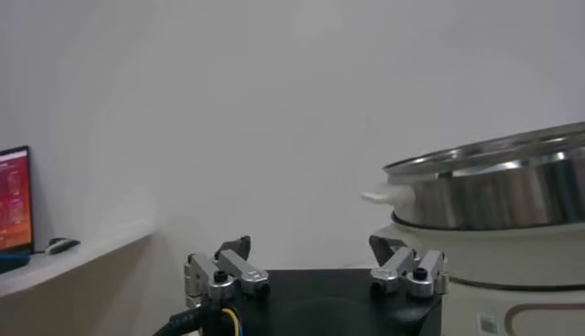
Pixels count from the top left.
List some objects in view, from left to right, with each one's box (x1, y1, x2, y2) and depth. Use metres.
1. computer monitor: [0, 146, 34, 253]; 0.662 m
2. white electric cooker: [363, 122, 585, 336]; 0.271 m
3. silver metal steamer pot: [384, 122, 585, 230]; 0.259 m

